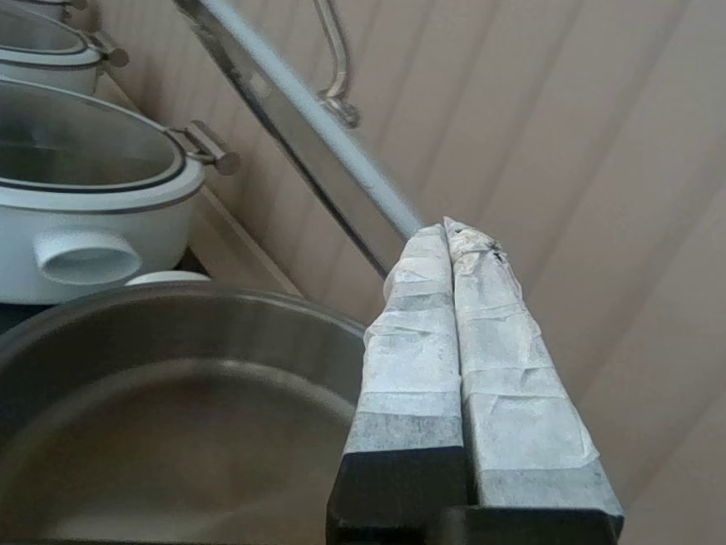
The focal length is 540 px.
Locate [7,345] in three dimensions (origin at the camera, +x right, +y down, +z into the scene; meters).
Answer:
(-0.214, 0.044, 0.340)

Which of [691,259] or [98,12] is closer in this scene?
[691,259]

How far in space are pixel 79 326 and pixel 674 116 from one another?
426mm

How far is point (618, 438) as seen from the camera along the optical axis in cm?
37.6

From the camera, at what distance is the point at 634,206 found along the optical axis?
361 millimetres

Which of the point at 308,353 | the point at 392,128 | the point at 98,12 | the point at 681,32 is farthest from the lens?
the point at 98,12

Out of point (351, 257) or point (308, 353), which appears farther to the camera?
point (351, 257)

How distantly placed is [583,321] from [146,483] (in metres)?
0.337

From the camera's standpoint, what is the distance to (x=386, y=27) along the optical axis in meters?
0.542

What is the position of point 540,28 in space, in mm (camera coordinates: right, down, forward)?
(140, -192, 410)

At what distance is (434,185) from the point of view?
50.6 cm

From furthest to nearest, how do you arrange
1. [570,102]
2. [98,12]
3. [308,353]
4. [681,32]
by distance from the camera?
1. [98,12]
2. [308,353]
3. [570,102]
4. [681,32]

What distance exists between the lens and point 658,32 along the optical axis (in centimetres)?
34.2

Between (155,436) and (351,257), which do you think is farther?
(351,257)

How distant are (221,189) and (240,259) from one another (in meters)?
0.161

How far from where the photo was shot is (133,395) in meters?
0.429

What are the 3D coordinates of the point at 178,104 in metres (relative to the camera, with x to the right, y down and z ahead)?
(-0.316, -0.289, 0.944)

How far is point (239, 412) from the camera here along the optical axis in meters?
0.445

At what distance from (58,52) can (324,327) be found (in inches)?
28.37

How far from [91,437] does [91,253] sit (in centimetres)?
18.0

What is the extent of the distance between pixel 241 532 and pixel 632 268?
327 mm

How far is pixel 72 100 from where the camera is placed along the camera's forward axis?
706 mm

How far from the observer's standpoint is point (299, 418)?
452 millimetres
